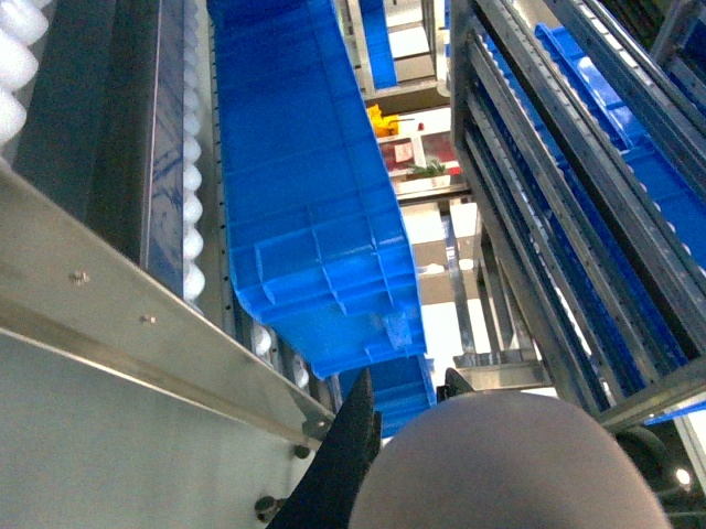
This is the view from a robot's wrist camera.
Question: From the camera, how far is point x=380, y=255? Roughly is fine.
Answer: Roughly 40 centimetres

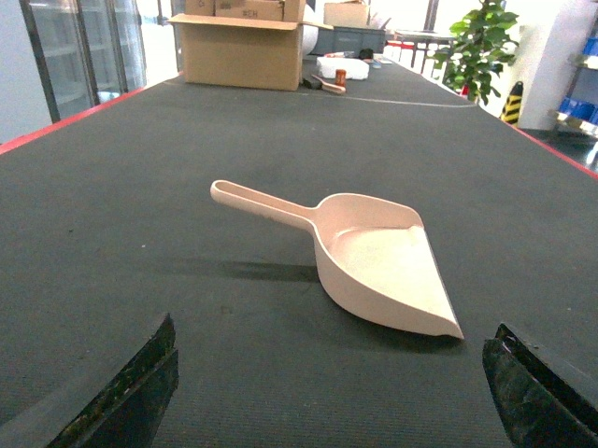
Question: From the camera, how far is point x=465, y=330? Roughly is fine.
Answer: Roughly 39 centimetres

